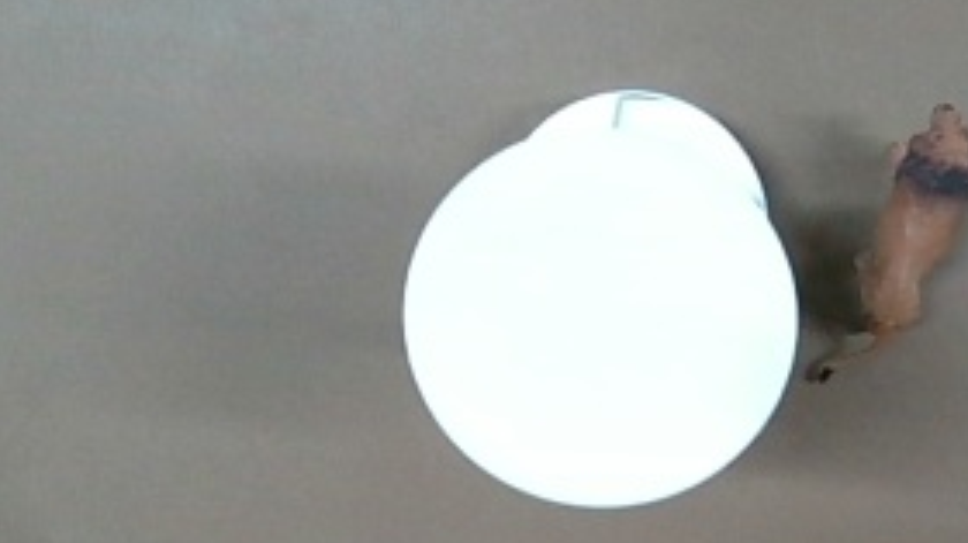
Edge to edge, how wide is the smooth white round-topped stand @ (599,288)? In metres, please. Tell me briefly. Probably around 0.112 meters.
